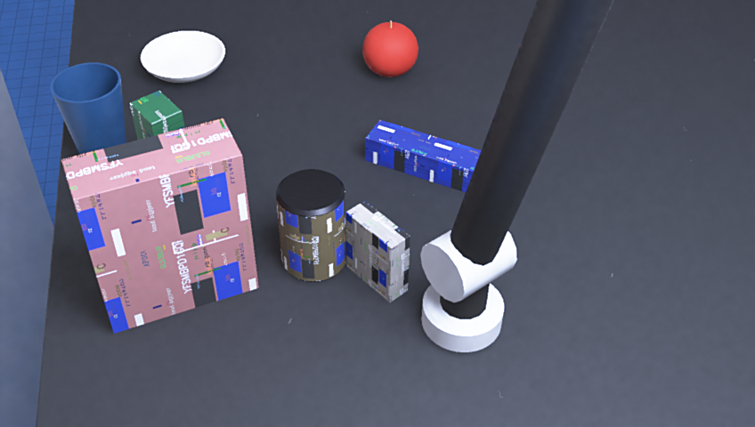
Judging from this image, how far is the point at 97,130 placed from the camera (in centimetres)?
111.0

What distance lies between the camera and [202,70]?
51.40 inches

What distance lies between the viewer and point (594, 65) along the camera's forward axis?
4.364 feet

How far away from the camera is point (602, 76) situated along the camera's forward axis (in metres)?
1.309

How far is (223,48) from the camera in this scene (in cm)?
130.6

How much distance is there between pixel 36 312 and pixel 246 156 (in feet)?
3.443

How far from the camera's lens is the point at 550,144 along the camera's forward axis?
3.929 ft

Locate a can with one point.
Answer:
(312, 224)

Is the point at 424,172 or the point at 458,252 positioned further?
the point at 424,172

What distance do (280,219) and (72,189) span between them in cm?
22.5

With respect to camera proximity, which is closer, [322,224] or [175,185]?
[175,185]

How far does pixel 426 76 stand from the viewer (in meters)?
1.307

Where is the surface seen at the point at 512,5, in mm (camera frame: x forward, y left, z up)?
(1448, -215, 332)

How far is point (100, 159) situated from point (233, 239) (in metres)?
0.160

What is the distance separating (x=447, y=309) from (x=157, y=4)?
0.786 metres

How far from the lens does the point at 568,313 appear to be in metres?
0.989

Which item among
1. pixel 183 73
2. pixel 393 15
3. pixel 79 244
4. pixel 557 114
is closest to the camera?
pixel 557 114

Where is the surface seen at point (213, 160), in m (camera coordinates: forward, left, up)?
(0.871, 0.157, 0.051)

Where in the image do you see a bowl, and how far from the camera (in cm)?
(182,56), 133.1 cm
